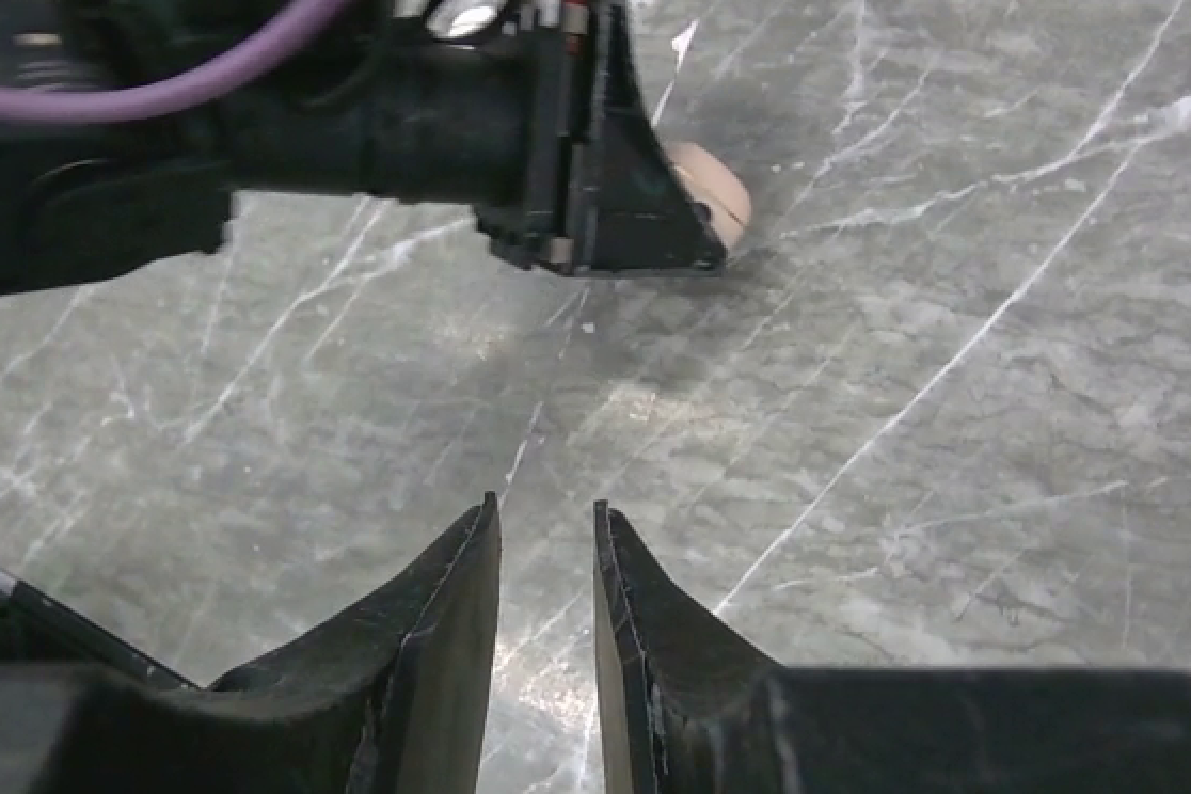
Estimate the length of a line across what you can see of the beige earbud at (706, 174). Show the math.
Real size ≈ 4.5 cm
Edge pixels: (686, 144), (744, 231)
Apparent size = √((744 - 686)² + (231 - 144)²) = 105 px
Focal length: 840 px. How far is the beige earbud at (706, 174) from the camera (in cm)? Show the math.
Distance from the camera = focal length · real size / apparent size = 840 · 4.5 / 105 = 36.0 cm
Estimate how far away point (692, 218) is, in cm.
34.6
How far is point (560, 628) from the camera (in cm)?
40.3
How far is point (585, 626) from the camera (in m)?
0.400
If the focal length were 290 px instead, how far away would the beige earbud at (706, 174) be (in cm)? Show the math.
Distance from the camera = focal length · real size / apparent size = 290 · 4.5 / 105 = 12.4 cm
